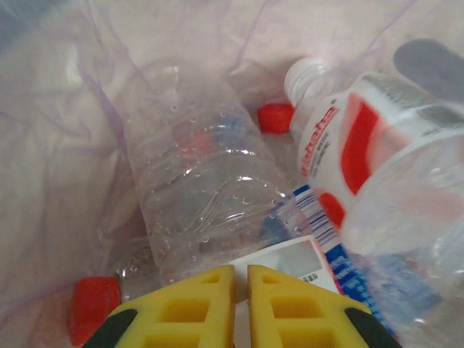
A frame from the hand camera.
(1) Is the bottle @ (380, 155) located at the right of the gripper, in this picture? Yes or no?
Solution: yes
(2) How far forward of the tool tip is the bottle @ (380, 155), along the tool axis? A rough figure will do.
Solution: Along the gripper's pointing direction, the bottle @ (380, 155) lies ahead of the fingertips by 2 centimeters.
